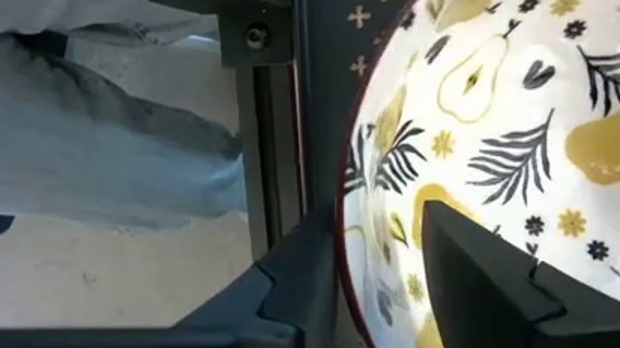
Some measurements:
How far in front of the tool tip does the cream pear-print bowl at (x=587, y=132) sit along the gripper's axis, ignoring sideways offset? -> 34 mm
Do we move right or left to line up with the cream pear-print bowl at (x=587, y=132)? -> right
